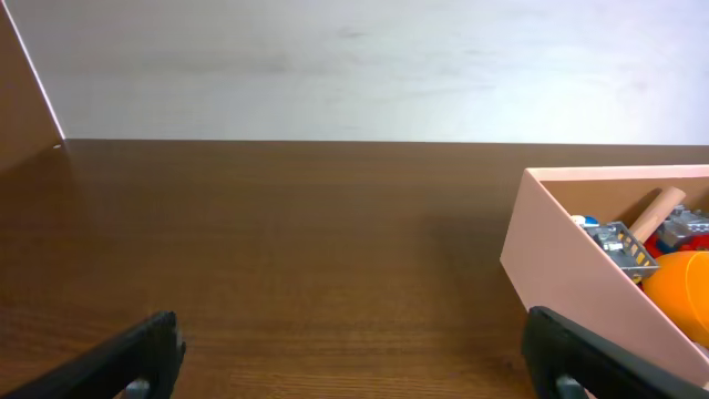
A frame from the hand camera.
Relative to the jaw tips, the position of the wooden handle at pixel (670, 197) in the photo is higher.
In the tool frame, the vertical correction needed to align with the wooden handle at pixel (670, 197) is 5.8 centimetres down.
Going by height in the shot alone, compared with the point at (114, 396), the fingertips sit higher.
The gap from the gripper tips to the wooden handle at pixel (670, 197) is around 33.9 centimetres.
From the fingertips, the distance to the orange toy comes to 23.7 centimetres.
